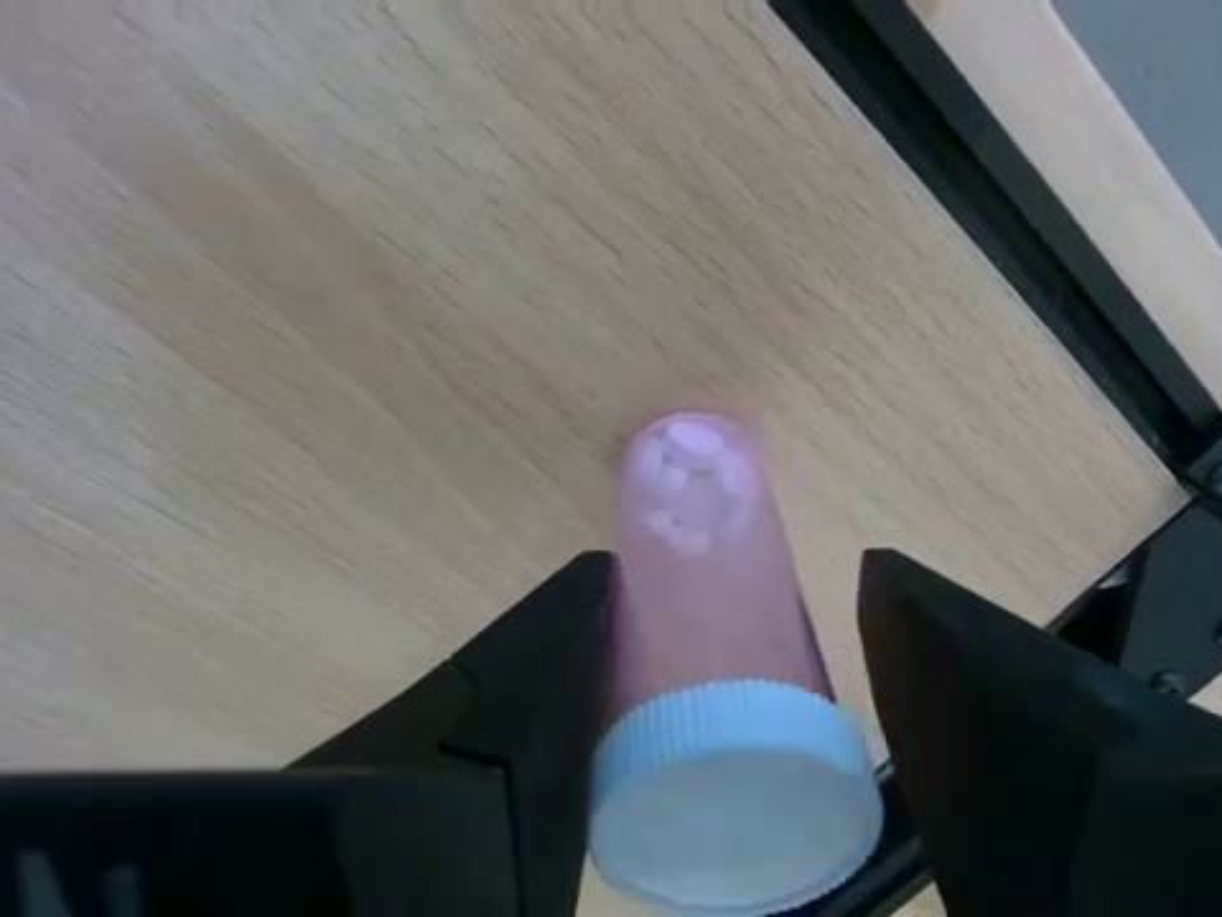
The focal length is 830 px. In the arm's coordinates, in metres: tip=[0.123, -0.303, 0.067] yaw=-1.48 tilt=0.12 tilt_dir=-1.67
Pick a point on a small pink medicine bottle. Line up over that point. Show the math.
Small pink medicine bottle: pixel (709, 574)
Going straight down, the gripper lands at: (757, 597)
Gap right in the image ≈ -0.007 m
Gap up in the image ≈ 0.009 m
Image right, in the arm's axes = (cos(yaw), sin(yaw)) = (cos(-1.48), sin(-1.48)) = (0.091, -0.996)
Image up, in the arm's axes = (-sin(yaw), cos(yaw)) = (0.996, 0.091)
Move = gap right × image right + gap up × image up = -0.007 × (0.091, -0.996) + 0.009 × (0.996, 0.091) = (0.008, 0.008) m
Goal = tip + move = (0.123, -0.303) + (0.008, 0.008) = (0.131, -0.295) m
Distance to move = √(0.008² + 0.008²) = 0.011 m
Already lined up (within 0.02 m)? 0.011 < 0.02, so yes
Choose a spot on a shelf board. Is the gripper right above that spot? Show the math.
Shelf board: pixel (250, 332)
Going straight down, the gripper lands at: (757, 597)
Gap right in the image ≈ -0.065 m
Gap up in the image ≈ 0.032 m
Image right, in the arm's axes = (cos(yaw), sin(yaw)) = (cos(-1.48), sin(-1.48)) = (0.091, -0.996)
Image up, in the arm's axes = (-sin(yaw), cos(yaw)) = (0.996, 0.091)
Move = gap right × image right + gap up × image up = -0.065 × (0.091, -0.996) + 0.032 × (0.996, 0.091) = (0.026, 0.068) m
Goal = tip + move = (0.123, -0.303) + (0.026, 0.068) = (0.149, -0.235) m
Distance to move = √(0.026² + 0.068²) = 0.073 m
Lined up (within 0.02 m)? 0.073 ≥ 0.02, so no
